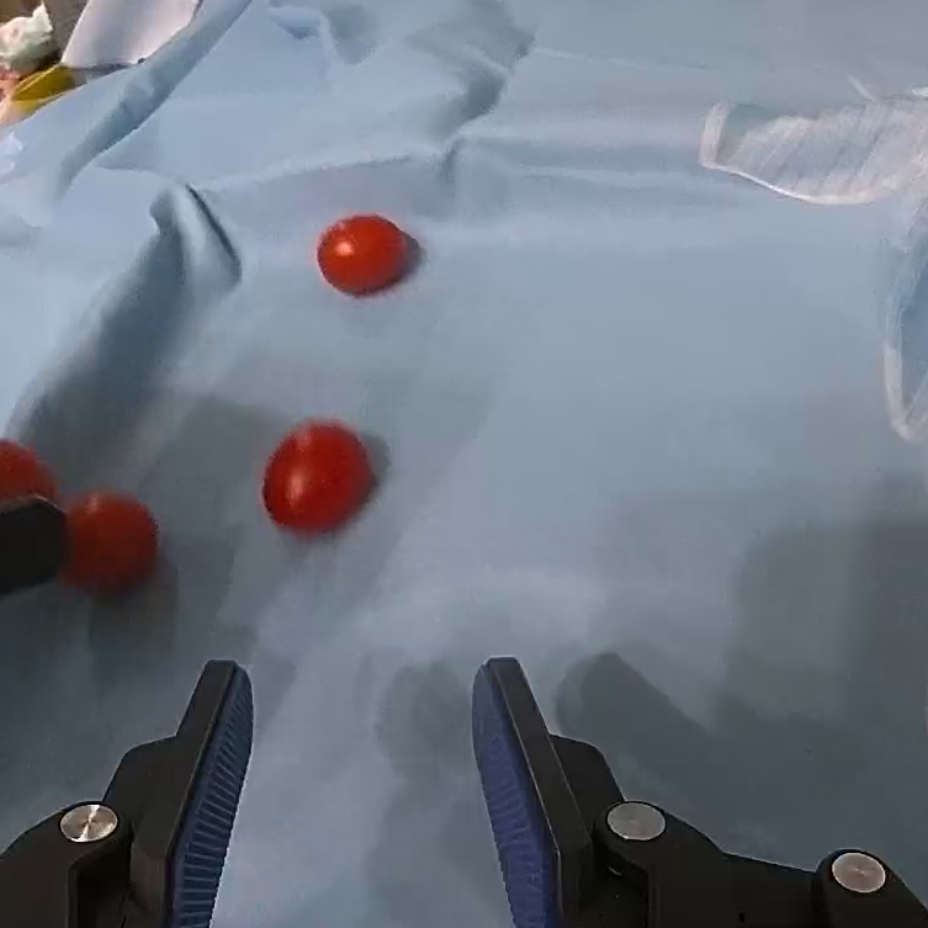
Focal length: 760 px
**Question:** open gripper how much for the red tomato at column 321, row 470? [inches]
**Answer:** 1.2 inches.

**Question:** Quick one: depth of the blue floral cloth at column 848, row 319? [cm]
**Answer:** 17.4 centimetres.

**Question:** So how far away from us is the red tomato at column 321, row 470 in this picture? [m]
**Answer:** 0.185 metres.

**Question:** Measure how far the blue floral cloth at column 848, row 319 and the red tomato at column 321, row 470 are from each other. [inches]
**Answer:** 5.9 inches.

